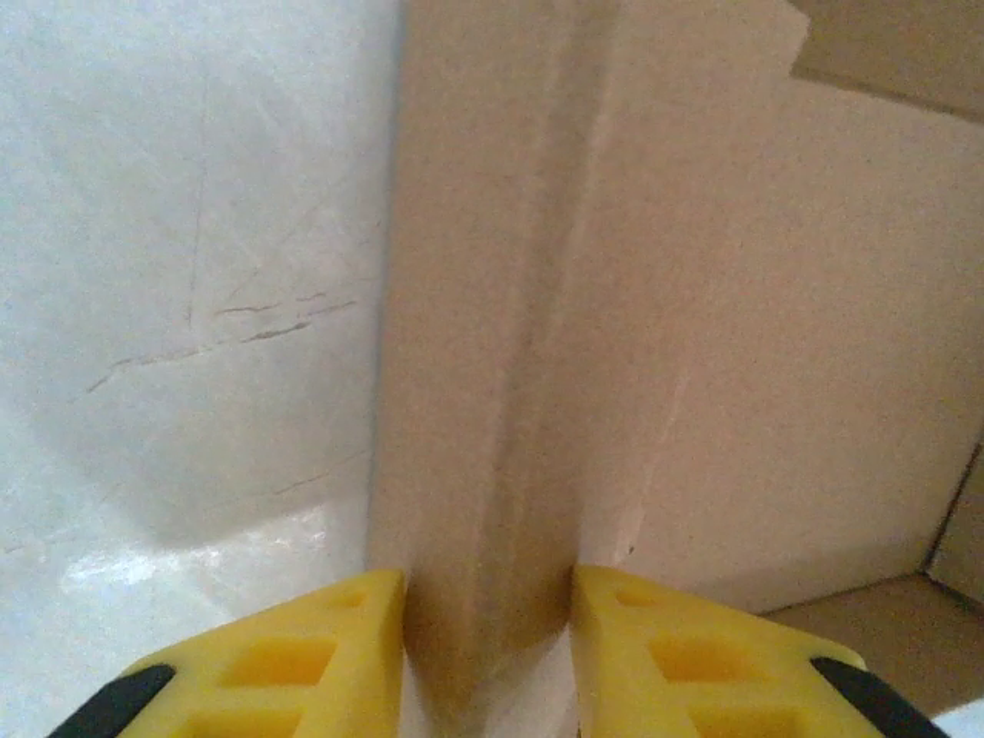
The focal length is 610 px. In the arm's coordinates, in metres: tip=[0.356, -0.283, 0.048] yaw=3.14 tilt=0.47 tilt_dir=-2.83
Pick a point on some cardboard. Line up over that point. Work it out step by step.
Cardboard: pixel (729, 445)
Where the gripper would land: (488, 599)
Error right in the picture ~ 0.077 m
Error up in the picture ~ 0.000 m
Picture right, in the arm's axes = (cos(yaw), sin(yaw)) = (cos(3.14), sin(3.14)) = (-1.000, 0.002)
Picture up, in the arm's axes = (-sin(yaw), cos(yaw)) = (-0.002, -1.000)
Move = error right * picture right + error up * picture up = 0.077 * (-1.000, 0.002) + 0.000 * (-0.002, -1.000) = (-0.077, 0.000) m
Target = tip + move = (0.356, -0.283) + (-0.077, 0.000) = (0.279, -0.283) m
Length of the move = sqrt((-0.077)**2 + 0.000**2) = 0.077 m
Lined up before moving (within 0.02 m)? 0.077 >= 0.02, so no
